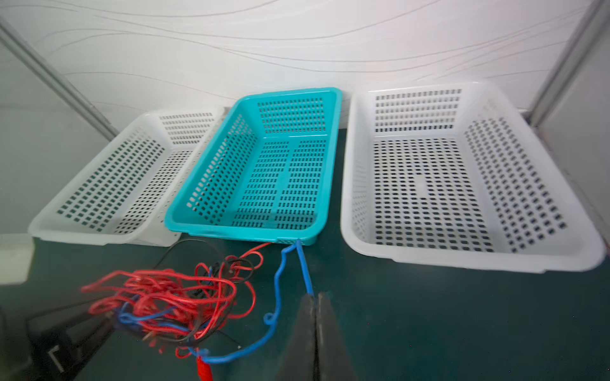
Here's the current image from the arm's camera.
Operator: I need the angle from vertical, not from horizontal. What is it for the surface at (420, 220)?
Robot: 89°
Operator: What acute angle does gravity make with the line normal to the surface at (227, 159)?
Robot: 77°
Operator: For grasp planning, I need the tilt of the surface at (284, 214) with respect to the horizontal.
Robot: 1°
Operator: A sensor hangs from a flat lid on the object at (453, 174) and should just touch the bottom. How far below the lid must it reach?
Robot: 3.9 in
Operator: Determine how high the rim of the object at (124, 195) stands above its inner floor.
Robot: 3.9 in
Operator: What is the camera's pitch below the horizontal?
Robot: 50°
